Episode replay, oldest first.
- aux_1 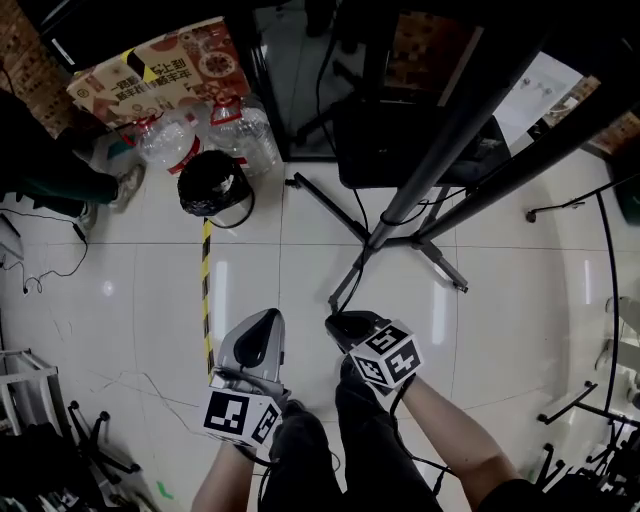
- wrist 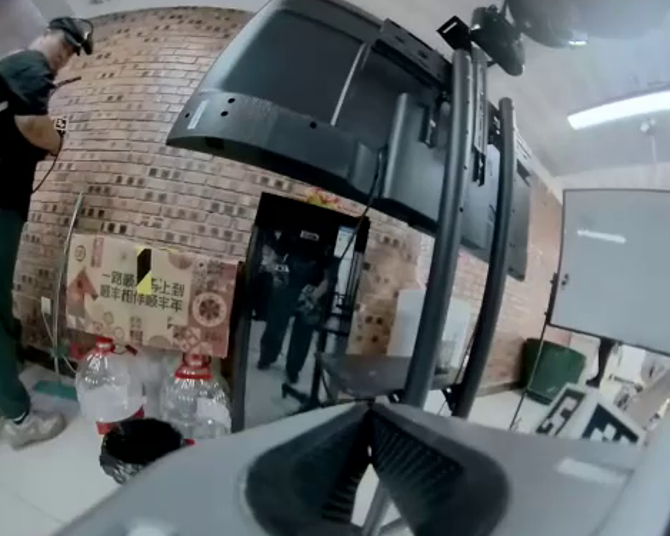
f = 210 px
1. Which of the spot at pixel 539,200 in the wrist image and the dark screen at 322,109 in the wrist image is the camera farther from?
spot at pixel 539,200 in the wrist image
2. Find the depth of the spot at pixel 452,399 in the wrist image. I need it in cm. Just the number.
44.5
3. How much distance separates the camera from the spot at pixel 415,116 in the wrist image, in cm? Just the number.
44.3
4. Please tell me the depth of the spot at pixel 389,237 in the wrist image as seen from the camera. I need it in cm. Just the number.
118.8
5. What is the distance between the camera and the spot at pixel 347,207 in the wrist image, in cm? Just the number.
105.3
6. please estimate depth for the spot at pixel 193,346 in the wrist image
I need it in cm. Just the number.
56.7
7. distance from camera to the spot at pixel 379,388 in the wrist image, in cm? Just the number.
37.7
